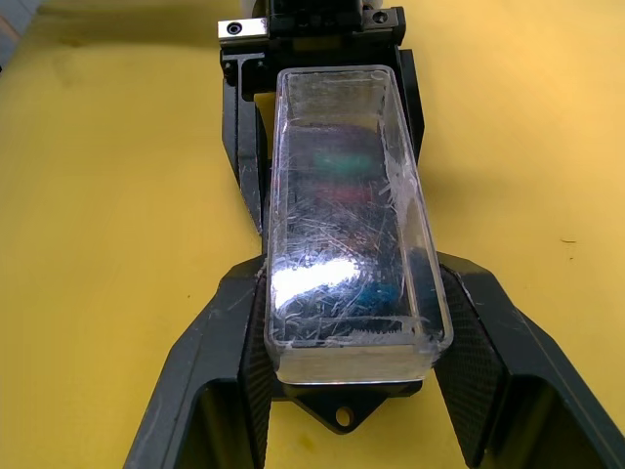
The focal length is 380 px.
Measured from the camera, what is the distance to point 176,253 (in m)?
0.133

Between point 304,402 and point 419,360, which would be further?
point 304,402

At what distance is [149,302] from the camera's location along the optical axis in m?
0.124

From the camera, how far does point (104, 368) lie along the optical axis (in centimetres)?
11.2

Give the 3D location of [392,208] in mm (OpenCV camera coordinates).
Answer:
(19, -6, 94)

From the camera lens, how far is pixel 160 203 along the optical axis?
143 mm

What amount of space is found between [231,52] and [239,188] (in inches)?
2.19

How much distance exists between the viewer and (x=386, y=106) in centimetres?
11.9

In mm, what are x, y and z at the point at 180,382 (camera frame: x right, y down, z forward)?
(-20, 23, 58)

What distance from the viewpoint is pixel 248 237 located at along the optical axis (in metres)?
0.136

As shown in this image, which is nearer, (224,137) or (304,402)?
(304,402)

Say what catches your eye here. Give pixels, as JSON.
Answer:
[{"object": "clear cover", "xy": [347, 245]}]

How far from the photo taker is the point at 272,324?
74mm

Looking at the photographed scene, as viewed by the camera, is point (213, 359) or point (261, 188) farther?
point (261, 188)

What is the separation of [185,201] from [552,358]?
0.124m

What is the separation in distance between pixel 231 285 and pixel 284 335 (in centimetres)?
1.7

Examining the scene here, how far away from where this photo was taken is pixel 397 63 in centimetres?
15.0

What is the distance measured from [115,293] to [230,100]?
0.269 ft
